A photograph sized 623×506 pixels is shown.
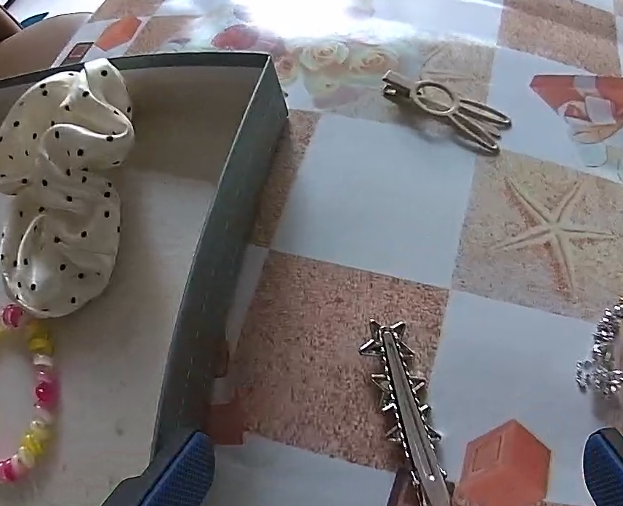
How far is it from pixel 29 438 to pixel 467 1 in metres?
0.285

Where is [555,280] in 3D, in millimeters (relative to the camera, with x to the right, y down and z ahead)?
(85, 8, 140)

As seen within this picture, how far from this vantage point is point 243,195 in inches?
6.08

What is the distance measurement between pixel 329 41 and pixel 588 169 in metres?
0.132

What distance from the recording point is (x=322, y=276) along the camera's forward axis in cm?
15.6

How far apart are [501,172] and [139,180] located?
148 mm

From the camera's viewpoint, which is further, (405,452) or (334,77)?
(334,77)

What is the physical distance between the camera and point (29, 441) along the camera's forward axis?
0.140m

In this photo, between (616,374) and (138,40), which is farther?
(138,40)

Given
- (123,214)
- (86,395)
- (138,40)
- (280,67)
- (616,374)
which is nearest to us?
(616,374)

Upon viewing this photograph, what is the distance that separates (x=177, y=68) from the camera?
0.168 metres

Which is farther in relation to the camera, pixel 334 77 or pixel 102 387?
pixel 334 77

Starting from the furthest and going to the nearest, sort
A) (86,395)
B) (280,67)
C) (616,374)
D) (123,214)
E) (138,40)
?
1. (138,40)
2. (280,67)
3. (123,214)
4. (86,395)
5. (616,374)

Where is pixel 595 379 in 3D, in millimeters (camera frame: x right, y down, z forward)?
(95, 42, 125)

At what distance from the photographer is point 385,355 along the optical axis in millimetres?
137

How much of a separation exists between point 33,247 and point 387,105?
15.3 centimetres

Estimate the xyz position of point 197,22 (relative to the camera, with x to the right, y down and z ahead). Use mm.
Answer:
(-69, -130, 225)

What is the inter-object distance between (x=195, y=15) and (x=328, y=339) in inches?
7.87

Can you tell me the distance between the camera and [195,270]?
0.415ft

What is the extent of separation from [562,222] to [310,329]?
0.101 m

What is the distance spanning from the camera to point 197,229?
16.7 cm

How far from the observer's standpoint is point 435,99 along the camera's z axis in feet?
0.575

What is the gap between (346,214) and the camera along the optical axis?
0.163m
